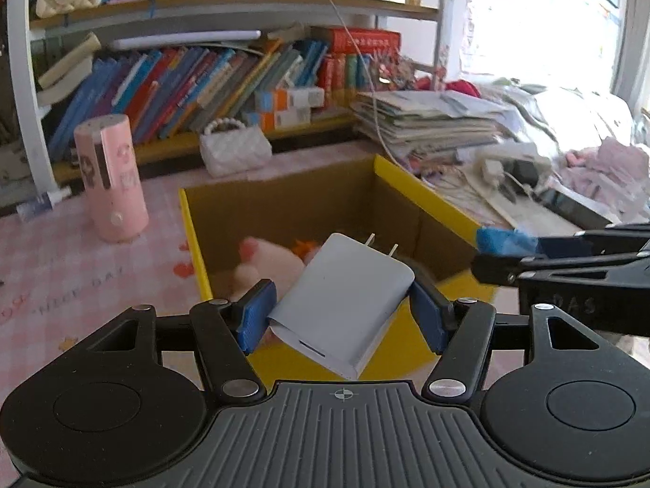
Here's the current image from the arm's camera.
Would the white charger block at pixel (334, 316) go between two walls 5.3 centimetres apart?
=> yes
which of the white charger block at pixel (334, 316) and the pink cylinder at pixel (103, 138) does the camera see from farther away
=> the pink cylinder
